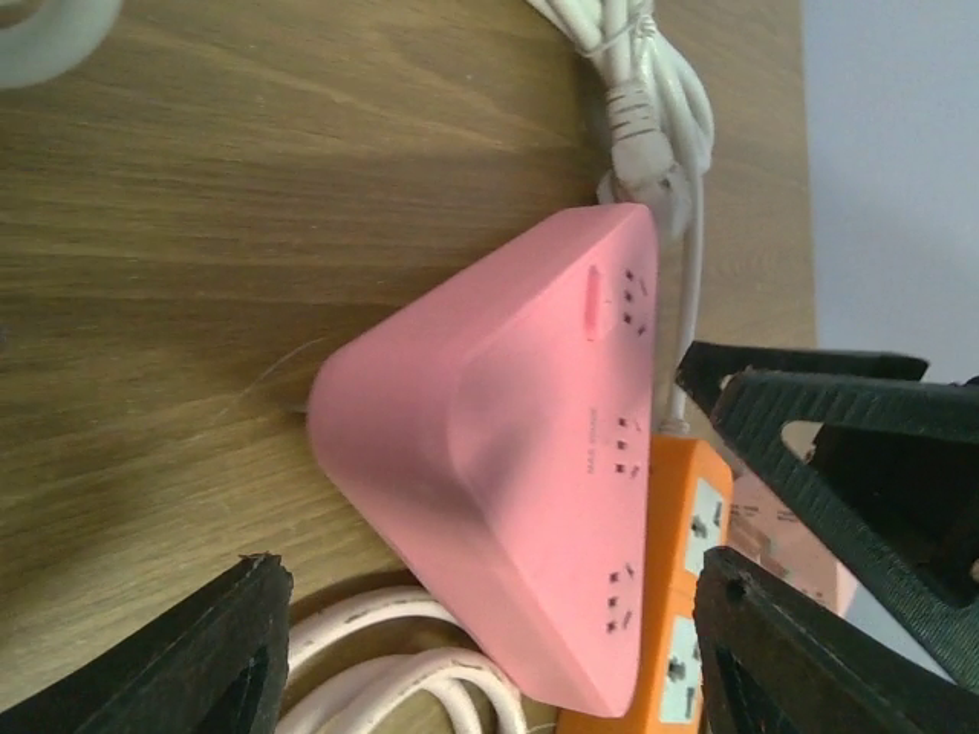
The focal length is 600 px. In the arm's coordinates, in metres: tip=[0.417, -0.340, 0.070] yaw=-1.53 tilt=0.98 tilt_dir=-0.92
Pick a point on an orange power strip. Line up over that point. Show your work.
Orange power strip: at (692, 485)
Going straight down, the gripper lands at: (301, 543)
Gap right in the image ~ 0.137 m
Gap up in the image ~ -0.001 m
Image right, in the arm's axes = (cos(yaw), sin(yaw)) = (cos(-1.53), sin(-1.53)) = (0.041, -0.999)
Image up, in the arm's axes = (-sin(yaw), cos(yaw)) = (0.999, 0.041)
Move = gap right * image right + gap up * image up = 0.137 * (0.041, -0.999) + (-0.001) * (0.999, 0.041) = (0.005, -0.137) m
New position = tip + move = (0.417, -0.340) + (0.005, -0.137) = (0.422, -0.477) m
Distance to move = sqrt(0.005**2 + (-0.137)**2) = 0.137 m
Lined up to begin with (within 0.02 m)? 0.137 >= 0.02, so no
